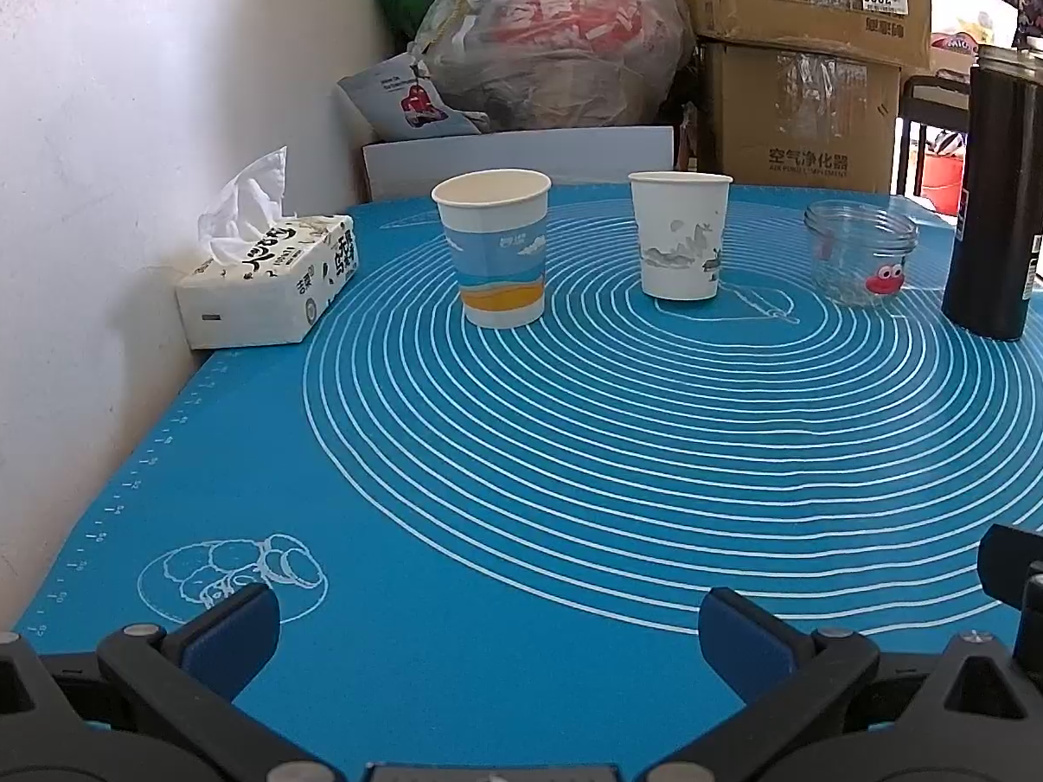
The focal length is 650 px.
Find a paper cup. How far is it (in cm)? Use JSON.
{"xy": [490, 210], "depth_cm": 33.4}
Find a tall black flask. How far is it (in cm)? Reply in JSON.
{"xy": [990, 269], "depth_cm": 31.9}
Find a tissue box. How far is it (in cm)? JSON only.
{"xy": [265, 300], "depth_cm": 38.1}
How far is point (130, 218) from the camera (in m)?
0.331
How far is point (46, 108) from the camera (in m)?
0.244
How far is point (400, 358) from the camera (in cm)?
37.1
